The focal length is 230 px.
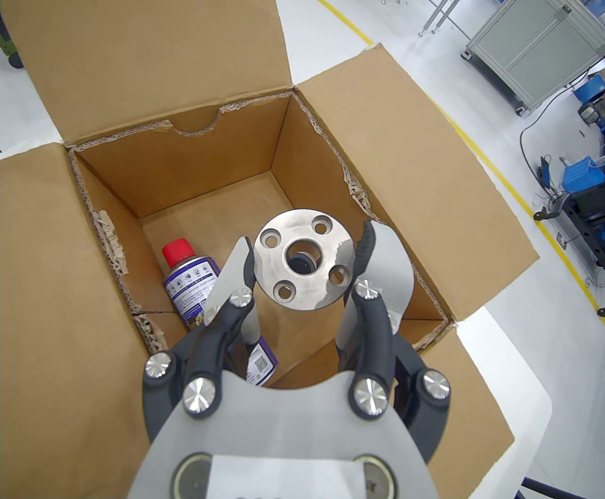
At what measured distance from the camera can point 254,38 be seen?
0.703 feet

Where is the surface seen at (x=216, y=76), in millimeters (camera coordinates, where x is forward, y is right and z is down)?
(211, -69, -161)

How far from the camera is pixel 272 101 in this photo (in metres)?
0.25

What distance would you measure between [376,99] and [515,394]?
0.58 metres

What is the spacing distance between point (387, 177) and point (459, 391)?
21.2 cm

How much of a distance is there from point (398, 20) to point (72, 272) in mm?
3283

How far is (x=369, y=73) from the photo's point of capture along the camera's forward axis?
0.25 m

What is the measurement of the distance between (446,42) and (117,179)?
3529 mm

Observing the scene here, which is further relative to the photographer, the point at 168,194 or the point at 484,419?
the point at 168,194

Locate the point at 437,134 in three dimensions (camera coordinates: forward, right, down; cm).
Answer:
(23.5, 16.3, -11.9)

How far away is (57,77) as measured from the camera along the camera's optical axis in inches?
6.17

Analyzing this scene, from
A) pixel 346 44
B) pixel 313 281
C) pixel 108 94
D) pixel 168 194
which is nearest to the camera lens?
pixel 313 281

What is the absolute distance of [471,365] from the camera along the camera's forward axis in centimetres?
19.8

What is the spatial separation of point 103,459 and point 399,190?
1.015 feet

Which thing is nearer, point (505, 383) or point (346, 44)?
point (505, 383)

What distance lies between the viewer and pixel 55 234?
15.3 centimetres

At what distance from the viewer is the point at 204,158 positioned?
0.28m

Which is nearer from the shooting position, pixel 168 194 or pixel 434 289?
pixel 434 289

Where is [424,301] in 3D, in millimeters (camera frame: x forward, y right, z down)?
(224, 138, 60)

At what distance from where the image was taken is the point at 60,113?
0.17 m

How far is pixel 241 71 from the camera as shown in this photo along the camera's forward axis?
22.0cm

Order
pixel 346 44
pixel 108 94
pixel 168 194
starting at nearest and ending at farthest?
pixel 108 94 < pixel 168 194 < pixel 346 44

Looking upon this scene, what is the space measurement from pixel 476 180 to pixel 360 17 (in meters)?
2.65
